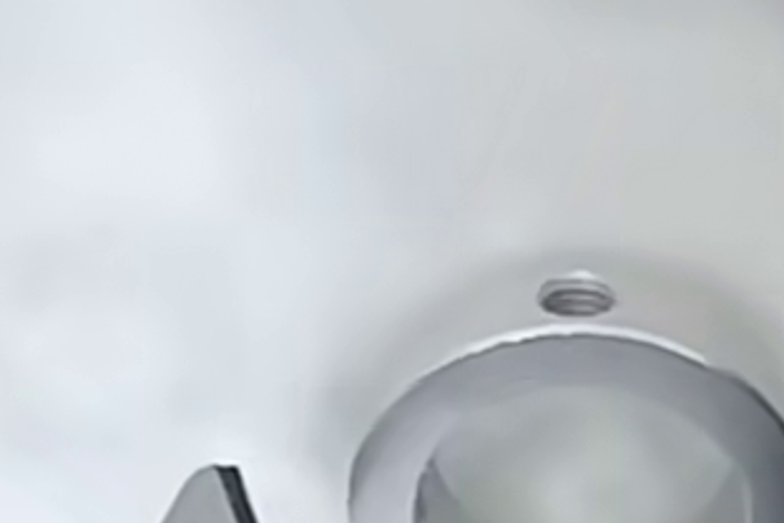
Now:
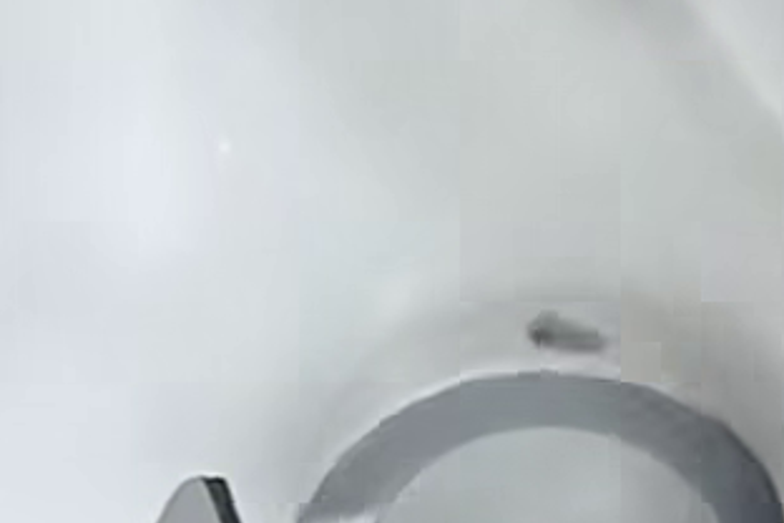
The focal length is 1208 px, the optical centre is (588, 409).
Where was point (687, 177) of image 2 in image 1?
[726, 153]
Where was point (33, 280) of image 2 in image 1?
[72, 250]
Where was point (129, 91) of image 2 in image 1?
[176, 61]
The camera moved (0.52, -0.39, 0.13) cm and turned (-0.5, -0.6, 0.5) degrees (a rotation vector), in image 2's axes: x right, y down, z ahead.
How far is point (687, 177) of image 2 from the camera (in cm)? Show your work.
Same point in image 1: (726, 153)
Lens distortion: small
Corrected for the turn = (726, 153) rotated by (0.5, 0.6, -0.5) degrees = (737, 140)
Parallax in x = 737 - 687 = 50 px
Pixels from centre = 737 - 588 = 149 px
Depth = (focal length × move right - pixels from centre × move ahead) / parallax = (1208 × 0.52 - 149 × 0.13) / 50 = (628.16 - 19.37) / 50 = 608.79 / 50 = 12.2 cm
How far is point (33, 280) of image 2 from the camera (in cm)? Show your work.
Same point in image 1: (72, 250)
Lens distortion: small
Corrected for the turn = (72, 250) rotated by (0.5, 0.6, -0.5) degrees = (85, 244)
Parallax in x = 85 - 33 = 52 px
Pixels from centre = 85 - 588 = -503 px
Depth = (focal length × move right - pixels from centre × move ahead) / parallax = (1208 × 0.52 - (-503) × 0.13) / 52 = (628.16 - (-65.39)) / 52 = 693.55 / 52 = 13.3 cm
